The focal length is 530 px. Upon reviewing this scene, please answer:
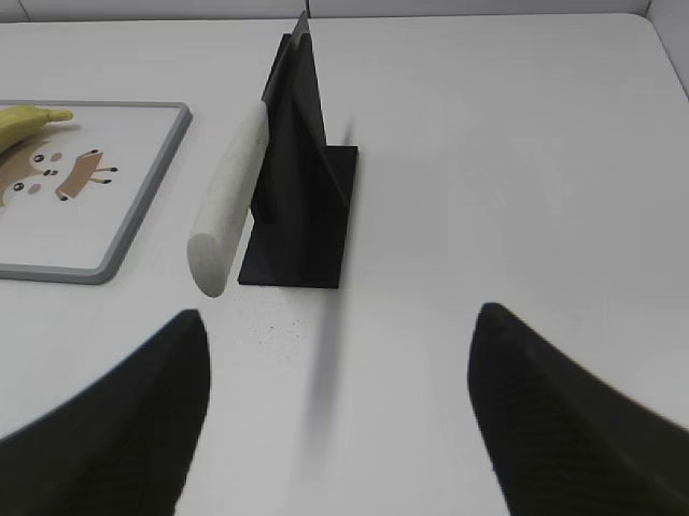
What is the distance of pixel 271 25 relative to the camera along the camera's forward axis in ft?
2.151

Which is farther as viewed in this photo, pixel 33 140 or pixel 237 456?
pixel 33 140

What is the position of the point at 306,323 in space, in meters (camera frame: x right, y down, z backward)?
(-0.030, 0.063, -0.389)

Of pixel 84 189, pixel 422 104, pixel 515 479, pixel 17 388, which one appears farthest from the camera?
pixel 422 104

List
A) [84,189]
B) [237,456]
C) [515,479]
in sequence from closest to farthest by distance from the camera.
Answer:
[515,479] → [237,456] → [84,189]

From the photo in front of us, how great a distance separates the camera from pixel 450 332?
374 mm

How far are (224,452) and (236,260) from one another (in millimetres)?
151

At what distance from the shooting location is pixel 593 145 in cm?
48.0

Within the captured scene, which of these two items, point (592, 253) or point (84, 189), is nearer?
point (592, 253)

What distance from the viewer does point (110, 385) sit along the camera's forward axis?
0.085 metres

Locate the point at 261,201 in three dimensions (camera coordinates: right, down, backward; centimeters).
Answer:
(-5.5, -2.4, -33.8)

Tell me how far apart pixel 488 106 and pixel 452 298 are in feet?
0.751

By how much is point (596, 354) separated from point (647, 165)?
19.7cm

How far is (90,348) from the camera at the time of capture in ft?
1.276

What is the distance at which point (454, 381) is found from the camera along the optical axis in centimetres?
35.2

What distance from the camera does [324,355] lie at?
37.1 centimetres

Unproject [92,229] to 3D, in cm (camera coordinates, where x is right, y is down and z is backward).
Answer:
(-21.8, -0.7, -45.6)

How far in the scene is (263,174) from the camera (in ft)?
1.063

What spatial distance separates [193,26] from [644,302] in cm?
58.4

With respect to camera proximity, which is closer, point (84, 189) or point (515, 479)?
point (515, 479)

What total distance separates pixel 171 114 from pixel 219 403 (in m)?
0.321

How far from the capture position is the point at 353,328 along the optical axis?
0.383 metres

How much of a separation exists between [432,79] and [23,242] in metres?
0.420
